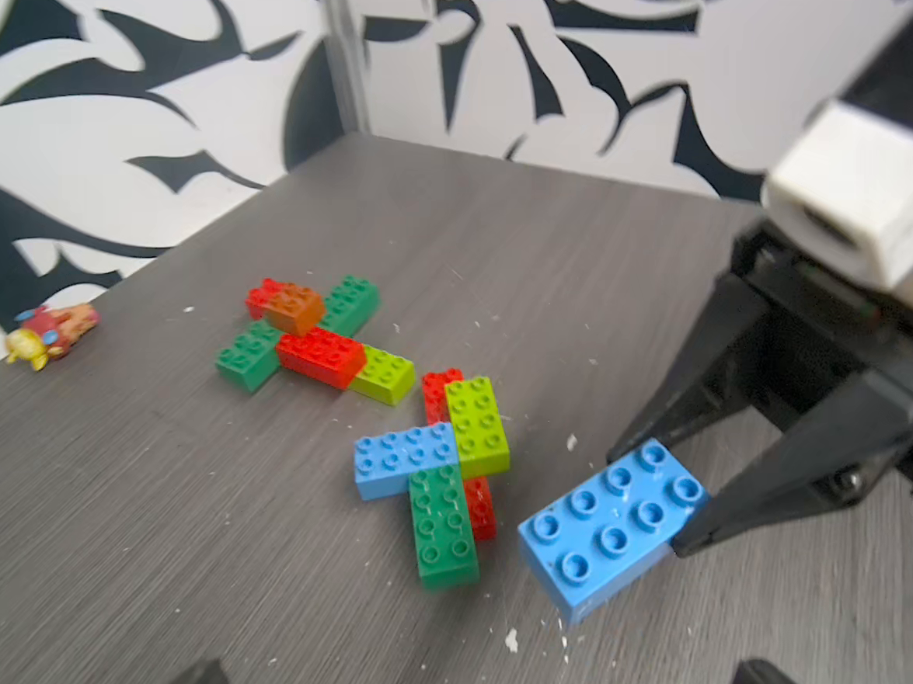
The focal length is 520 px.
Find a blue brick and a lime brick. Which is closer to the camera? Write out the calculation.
Blue brick: pixel (598, 538), depth ≈ 17.9 cm
Lime brick: pixel (468, 395), depth ≈ 36.0 cm
Depths: 17.9 < 36.0
Closer: blue brick
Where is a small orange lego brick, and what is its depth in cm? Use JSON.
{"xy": [293, 311], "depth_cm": 40.6}
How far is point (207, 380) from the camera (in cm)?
45.0
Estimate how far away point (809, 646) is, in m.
0.278
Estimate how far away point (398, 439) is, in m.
0.339
